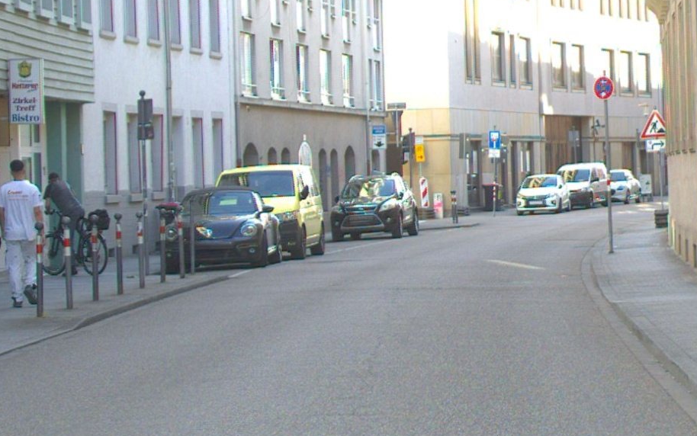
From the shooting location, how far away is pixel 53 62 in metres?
40.4

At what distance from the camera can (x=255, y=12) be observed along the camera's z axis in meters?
63.5

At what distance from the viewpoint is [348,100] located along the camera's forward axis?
7480 centimetres

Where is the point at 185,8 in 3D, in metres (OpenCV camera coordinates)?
(-3.47, -4.46, 55.99)

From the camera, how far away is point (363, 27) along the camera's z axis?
3050 inches

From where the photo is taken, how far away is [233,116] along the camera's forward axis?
2389 inches

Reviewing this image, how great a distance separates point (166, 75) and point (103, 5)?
7289 mm

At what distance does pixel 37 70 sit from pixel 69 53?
312 cm

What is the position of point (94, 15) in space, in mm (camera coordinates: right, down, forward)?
(-4436, -3533, 46066)

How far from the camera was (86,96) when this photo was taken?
148ft

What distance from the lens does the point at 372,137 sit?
78712 millimetres

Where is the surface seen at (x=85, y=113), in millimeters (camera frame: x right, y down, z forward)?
(-4650, -1828, 46418)

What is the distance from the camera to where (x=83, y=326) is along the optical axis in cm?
2861

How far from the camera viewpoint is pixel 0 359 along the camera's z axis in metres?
23.7
